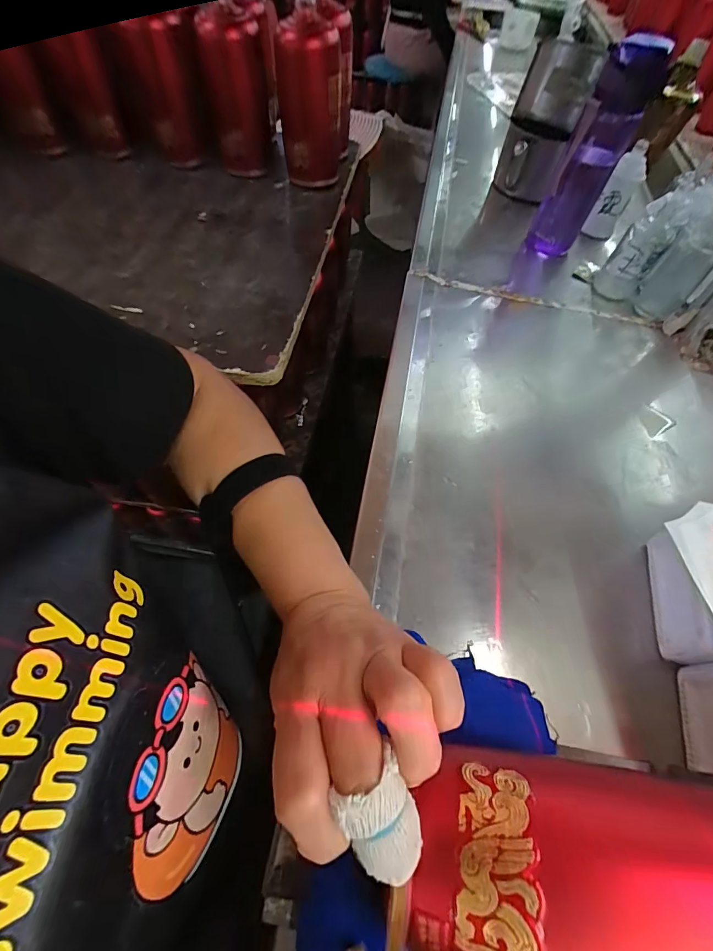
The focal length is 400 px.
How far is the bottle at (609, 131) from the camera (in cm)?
53.2
